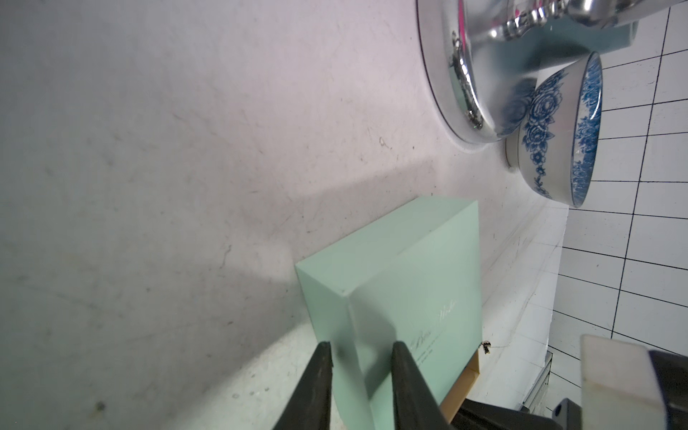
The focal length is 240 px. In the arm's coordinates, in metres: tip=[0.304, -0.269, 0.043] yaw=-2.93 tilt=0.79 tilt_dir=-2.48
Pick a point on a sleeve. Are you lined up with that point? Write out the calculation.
Sleeve: pixel (410, 282)
Where the gripper would land, going straight down: (348, 350)
Offset right in the image ≈ 0.021 m
Offset up in the image ≈ 0.024 m
Image right, in the arm's axes = (cos(yaw), sin(yaw)) = (cos(-2.93), sin(-2.93)) = (-0.978, -0.210)
Image up, in the arm's axes = (-sin(yaw), cos(yaw)) = (0.210, -0.978)
Move = offset right · image right + offset up · image up = 0.021 · (-0.978, -0.210) + 0.024 · (0.210, -0.978) = (-0.015, -0.028) m
Goal = tip + move = (0.304, -0.269) + (-0.015, -0.028) = (0.289, -0.297) m
Distance to move = √((-0.015)² + (-0.028)²) = 0.032 m
Lined up (within 0.02 m)? 0.032 ≥ 0.02, so no
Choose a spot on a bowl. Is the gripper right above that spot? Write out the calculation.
Bowl: pixel (559, 123)
Where the gripper would land, going straight down: (348, 350)
Offset right in the image ≈ 0.184 m
Offset up in the image ≈ 0.100 m
Image right, in the arm's axes = (cos(yaw), sin(yaw)) = (cos(-2.93), sin(-2.93)) = (-0.978, -0.210)
Image up, in the arm's axes = (-sin(yaw), cos(yaw)) = (0.210, -0.978)
Move = offset right · image right + offset up · image up = 0.184 · (-0.978, -0.210) + 0.100 · (0.210, -0.978) = (-0.159, -0.136) m
Goal = tip + move = (0.304, -0.269) + (-0.159, -0.136) = (0.145, -0.405) m
Distance to move = √((-0.159)² + (-0.136)²) = 0.209 m
Lined up (within 0.02 m)? 0.209 ≥ 0.02, so no
